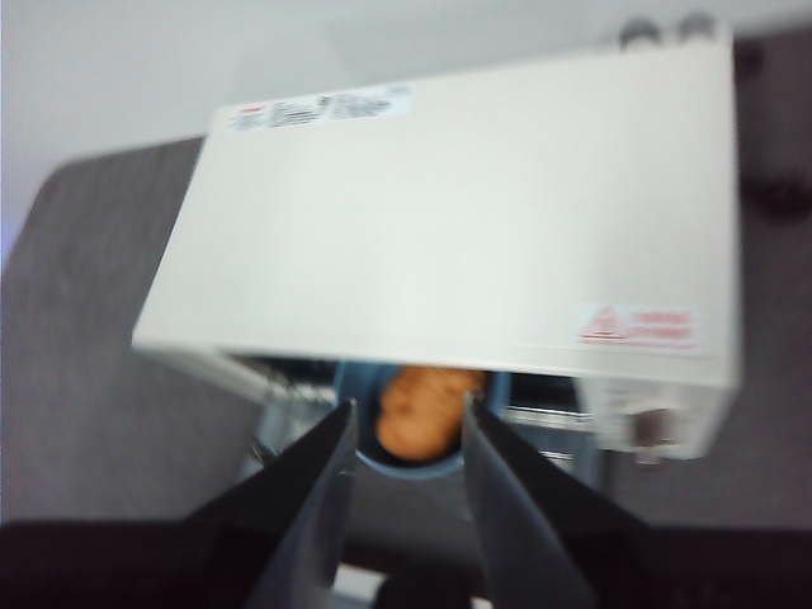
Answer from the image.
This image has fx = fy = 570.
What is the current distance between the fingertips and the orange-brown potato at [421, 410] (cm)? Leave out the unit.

22.1

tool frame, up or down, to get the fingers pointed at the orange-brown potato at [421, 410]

down

